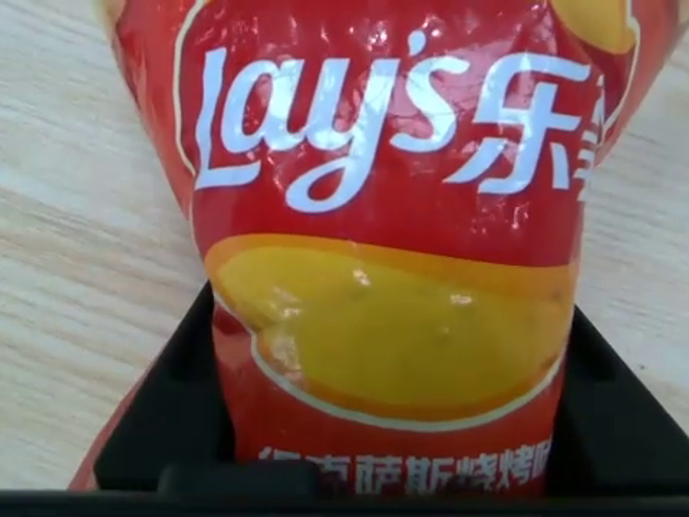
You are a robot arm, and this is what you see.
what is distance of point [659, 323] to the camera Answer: 6.2 inches.
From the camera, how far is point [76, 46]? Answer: 7.0 inches.
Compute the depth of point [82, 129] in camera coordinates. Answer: 6.8 inches.
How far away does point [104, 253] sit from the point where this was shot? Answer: 6.5 inches.
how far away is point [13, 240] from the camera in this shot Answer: 6.5 inches.
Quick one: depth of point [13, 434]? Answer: 6.2 inches.
